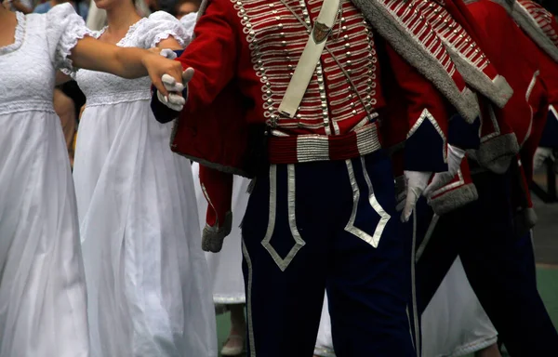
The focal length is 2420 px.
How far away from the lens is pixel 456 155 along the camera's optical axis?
350 inches

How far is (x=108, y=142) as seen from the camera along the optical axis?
1080 cm

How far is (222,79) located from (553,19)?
373 centimetres

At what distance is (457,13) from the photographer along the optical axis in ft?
27.5

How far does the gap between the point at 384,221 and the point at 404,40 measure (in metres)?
0.64

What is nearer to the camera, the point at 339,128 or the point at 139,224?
the point at 339,128

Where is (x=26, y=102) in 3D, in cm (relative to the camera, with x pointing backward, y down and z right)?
(-830, -26, -87)

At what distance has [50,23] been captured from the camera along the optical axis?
332 inches

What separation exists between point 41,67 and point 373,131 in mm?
1274

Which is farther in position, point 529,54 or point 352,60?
point 529,54

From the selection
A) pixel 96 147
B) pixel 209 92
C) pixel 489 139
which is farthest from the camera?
pixel 96 147

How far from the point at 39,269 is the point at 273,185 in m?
1.06

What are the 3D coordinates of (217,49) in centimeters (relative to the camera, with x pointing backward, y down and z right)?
(-734, -39, -19)

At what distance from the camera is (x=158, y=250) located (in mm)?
10367

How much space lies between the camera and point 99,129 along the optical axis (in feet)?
35.5

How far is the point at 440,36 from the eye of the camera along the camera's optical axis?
8273 mm

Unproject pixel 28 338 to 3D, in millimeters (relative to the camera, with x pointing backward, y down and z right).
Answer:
(-8187, 543, -849)

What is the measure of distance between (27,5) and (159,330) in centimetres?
168

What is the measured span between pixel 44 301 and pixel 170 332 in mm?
2042

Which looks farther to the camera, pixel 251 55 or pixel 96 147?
pixel 96 147

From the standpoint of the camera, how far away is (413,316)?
350 inches

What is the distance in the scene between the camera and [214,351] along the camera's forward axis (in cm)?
1067

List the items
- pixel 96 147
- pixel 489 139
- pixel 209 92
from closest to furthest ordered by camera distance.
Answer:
pixel 209 92, pixel 489 139, pixel 96 147
